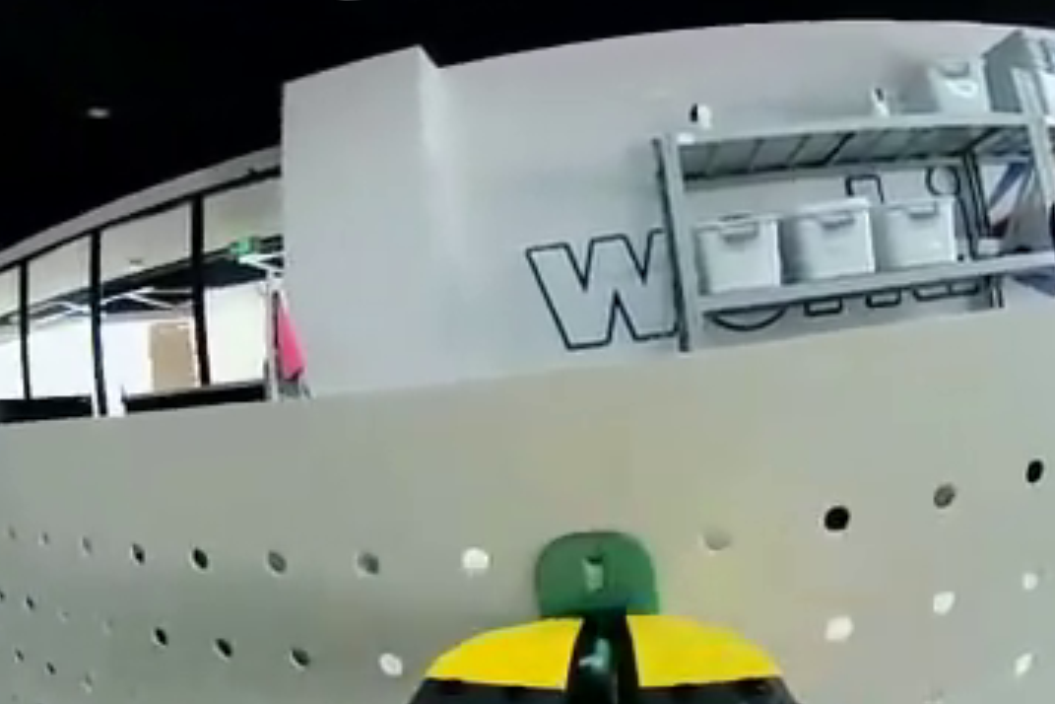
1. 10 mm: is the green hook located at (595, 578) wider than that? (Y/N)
Y
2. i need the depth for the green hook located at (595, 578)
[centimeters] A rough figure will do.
12 cm
